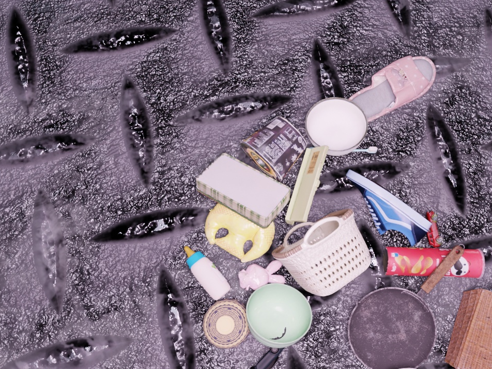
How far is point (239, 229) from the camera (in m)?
1.097
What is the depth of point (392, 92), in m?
1.208
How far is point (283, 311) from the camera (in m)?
1.034
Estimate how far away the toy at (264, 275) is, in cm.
111.7
